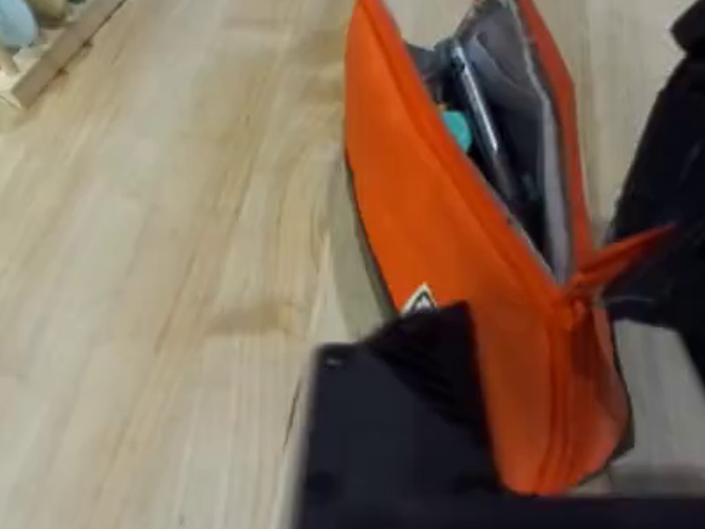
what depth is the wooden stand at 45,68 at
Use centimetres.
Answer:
38.8
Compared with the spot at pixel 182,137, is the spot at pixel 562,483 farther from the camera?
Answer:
no
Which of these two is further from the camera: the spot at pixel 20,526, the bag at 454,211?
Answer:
spot at pixel 20,526
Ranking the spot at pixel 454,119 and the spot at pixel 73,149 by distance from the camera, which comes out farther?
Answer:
spot at pixel 73,149
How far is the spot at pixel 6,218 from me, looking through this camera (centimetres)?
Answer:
34.4
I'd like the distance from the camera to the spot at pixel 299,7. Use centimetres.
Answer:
41.8
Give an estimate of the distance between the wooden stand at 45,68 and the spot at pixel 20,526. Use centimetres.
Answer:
25.0
